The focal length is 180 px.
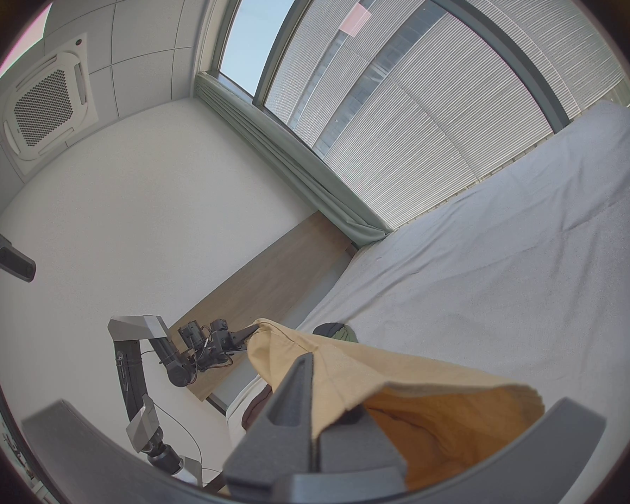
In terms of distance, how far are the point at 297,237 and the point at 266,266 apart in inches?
12.82

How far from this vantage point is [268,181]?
144.4 cm

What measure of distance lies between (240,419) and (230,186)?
142.1cm

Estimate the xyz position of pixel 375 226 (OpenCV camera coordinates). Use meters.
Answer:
(0.440, -0.186, 1.300)

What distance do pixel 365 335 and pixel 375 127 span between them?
118.6 cm

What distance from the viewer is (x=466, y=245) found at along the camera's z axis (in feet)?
1.563

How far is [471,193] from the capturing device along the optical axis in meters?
0.711

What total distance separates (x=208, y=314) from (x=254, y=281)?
12.65 inches

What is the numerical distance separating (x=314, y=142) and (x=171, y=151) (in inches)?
46.27

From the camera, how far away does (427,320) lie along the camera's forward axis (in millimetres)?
384

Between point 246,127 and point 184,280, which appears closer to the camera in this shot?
point 184,280

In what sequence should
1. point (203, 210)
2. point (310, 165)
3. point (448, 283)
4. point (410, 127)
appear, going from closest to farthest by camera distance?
point (448, 283), point (410, 127), point (203, 210), point (310, 165)

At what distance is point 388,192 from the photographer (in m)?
1.193

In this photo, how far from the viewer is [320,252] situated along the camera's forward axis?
1.347 metres

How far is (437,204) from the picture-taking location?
103.2cm

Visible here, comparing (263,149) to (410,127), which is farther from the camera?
(263,149)

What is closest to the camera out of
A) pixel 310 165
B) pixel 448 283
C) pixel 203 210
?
pixel 448 283

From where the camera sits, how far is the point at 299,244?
50.89 inches

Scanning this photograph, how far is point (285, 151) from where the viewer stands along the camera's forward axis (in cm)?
131.8

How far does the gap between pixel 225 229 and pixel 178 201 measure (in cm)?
40.1

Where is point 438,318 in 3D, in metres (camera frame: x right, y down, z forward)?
(0.288, 0.152, 0.358)

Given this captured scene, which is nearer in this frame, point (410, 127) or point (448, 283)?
point (448, 283)

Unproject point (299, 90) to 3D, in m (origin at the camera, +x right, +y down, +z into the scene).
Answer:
(-0.112, -1.236, 1.123)
